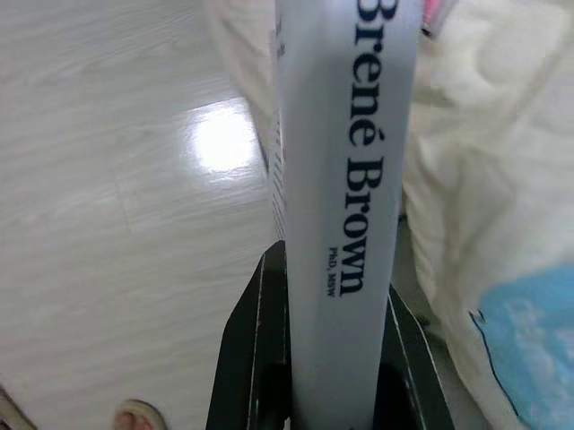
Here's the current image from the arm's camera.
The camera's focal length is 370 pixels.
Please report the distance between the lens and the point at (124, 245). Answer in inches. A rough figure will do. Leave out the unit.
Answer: 26
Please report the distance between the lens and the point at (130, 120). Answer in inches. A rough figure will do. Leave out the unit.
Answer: 26
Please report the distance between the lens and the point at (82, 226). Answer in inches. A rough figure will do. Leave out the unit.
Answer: 26
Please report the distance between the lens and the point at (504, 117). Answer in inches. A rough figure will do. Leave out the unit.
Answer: 10
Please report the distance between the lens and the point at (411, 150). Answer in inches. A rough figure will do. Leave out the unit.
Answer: 11
